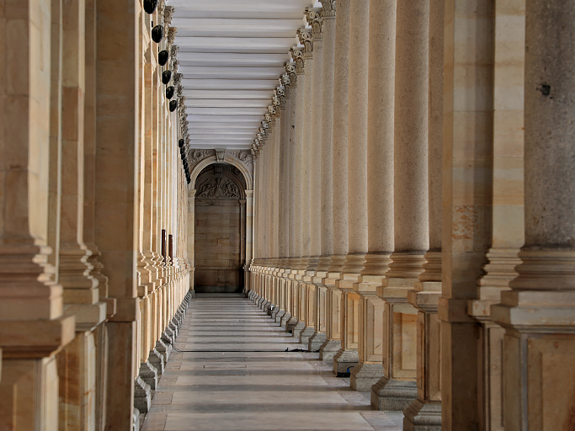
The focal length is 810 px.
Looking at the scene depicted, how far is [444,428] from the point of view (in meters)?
8.72

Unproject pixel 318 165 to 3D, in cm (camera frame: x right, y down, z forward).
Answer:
(90, -144, 2327)

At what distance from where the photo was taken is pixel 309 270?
22459mm

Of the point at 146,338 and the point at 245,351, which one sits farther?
the point at 245,351

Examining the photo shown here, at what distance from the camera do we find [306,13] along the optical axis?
2557 cm

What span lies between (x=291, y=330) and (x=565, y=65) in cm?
1966

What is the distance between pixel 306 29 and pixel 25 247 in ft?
76.9

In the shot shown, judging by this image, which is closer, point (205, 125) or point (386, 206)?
point (386, 206)

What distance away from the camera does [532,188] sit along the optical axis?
724 centimetres

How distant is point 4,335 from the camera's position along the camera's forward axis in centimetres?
537

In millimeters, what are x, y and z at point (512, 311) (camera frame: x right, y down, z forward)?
(1895, 805, 6835)

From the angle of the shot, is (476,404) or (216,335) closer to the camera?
(476,404)

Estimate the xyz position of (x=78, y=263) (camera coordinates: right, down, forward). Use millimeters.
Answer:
(-2051, 476, 7933)

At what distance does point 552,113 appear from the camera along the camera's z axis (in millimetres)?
7132

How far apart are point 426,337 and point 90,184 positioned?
4.50 m

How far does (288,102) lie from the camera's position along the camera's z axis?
33001 millimetres

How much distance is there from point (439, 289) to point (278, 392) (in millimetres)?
4860

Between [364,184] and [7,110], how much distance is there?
11721 mm

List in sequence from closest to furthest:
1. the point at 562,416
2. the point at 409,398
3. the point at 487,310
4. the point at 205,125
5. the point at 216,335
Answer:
the point at 562,416 → the point at 487,310 → the point at 409,398 → the point at 216,335 → the point at 205,125

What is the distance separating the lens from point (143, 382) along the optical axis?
490 inches

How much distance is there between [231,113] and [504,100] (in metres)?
35.1

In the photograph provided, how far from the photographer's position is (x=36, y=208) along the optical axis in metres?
5.78

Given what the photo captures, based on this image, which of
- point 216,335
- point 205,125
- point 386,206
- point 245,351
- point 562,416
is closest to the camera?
point 562,416
